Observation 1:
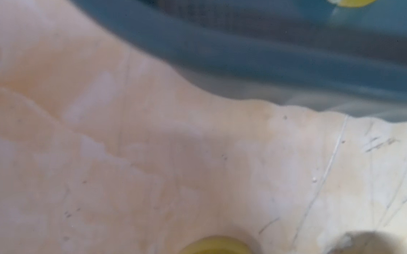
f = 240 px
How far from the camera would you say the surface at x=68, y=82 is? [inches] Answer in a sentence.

The distance between the lens and the surface at x=68, y=82 is 4.5 inches.

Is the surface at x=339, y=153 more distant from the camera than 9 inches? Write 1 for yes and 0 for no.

0

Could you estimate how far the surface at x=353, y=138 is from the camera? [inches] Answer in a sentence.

From the viewpoint of this photo, the surface at x=353, y=138 is 3.9 inches away.

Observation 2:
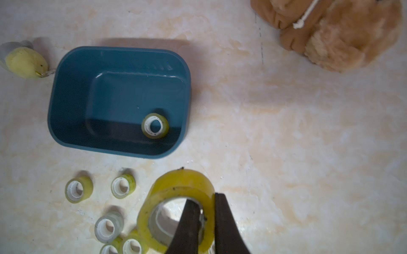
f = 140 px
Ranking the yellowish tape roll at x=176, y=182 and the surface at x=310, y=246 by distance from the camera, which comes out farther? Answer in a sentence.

Seen from the camera, of the yellowish tape roll at x=176, y=182 and the surface at x=310, y=246 the further one is the surface at x=310, y=246.

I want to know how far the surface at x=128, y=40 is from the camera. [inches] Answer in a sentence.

The depth of the surface at x=128, y=40 is 12.7 inches.

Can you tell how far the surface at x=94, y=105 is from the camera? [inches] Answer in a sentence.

From the viewpoint of this photo, the surface at x=94, y=105 is 12.3 inches away.

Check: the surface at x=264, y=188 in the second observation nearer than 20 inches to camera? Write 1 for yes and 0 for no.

1

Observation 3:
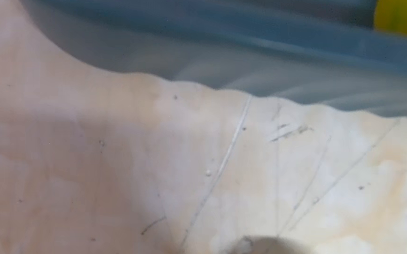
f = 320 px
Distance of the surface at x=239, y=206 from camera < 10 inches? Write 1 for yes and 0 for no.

1

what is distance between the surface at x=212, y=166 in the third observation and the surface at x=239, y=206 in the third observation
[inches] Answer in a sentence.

A straight line from the surface at x=212, y=166 in the third observation to the surface at x=239, y=206 in the third observation would be 0.7 inches long.

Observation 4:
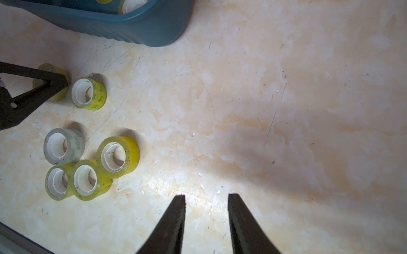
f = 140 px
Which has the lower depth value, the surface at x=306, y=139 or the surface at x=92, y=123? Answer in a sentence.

Between the surface at x=306, y=139 and the surface at x=92, y=123, the one more in the foreground is the surface at x=306, y=139.

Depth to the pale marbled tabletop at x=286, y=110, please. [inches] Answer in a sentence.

From the lens, the pale marbled tabletop at x=286, y=110 is about 6.3 inches away.

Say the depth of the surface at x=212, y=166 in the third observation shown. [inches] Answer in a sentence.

The distance from the camera to the surface at x=212, y=166 in the third observation shown is 4.7 inches.

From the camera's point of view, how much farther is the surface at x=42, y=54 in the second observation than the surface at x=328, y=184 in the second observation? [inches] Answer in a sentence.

The offset in depth of the surface at x=42, y=54 in the second observation relative to the surface at x=328, y=184 in the second observation is 3.5 inches.

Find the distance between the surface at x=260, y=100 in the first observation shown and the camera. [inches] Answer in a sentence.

The distance from the camera to the surface at x=260, y=100 in the first observation shown is 4.1 inches.

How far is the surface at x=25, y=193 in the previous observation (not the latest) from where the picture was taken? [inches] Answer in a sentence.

The surface at x=25, y=193 in the previous observation (not the latest) is at a depth of 3.7 inches.

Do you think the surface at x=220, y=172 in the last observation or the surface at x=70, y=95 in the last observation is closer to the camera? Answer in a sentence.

In the depth comparison of the surface at x=220, y=172 in the last observation and the surface at x=70, y=95 in the last observation, the closer one is the surface at x=220, y=172 in the last observation.

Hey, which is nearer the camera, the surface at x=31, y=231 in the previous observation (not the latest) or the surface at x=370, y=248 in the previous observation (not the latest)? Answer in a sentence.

Of the surface at x=31, y=231 in the previous observation (not the latest) and the surface at x=370, y=248 in the previous observation (not the latest), the camera is closer to the surface at x=31, y=231 in the previous observation (not the latest).

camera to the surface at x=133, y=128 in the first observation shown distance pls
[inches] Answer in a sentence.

The scene depth at the surface at x=133, y=128 in the first observation shown is 4.3 inches.

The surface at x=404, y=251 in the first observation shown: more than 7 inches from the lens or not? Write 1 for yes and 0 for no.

0

